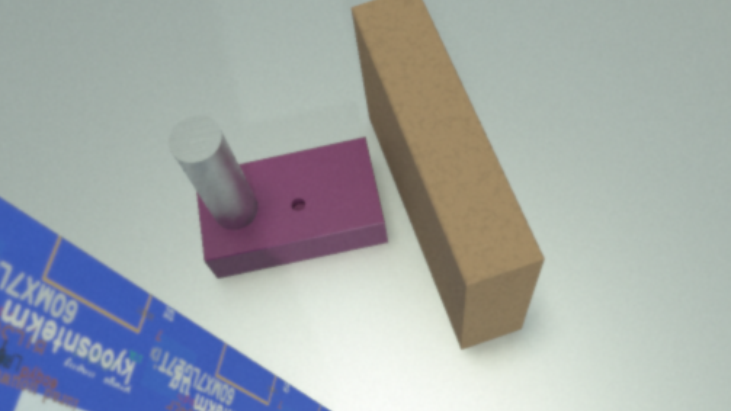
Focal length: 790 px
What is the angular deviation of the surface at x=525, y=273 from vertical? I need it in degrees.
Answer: 0
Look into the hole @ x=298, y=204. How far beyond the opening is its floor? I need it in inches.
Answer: 0.2
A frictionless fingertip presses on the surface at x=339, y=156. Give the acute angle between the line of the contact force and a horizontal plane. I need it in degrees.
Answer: 90
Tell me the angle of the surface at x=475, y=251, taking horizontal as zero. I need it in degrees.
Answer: 0
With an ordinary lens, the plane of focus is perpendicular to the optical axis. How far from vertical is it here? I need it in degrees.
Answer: 65
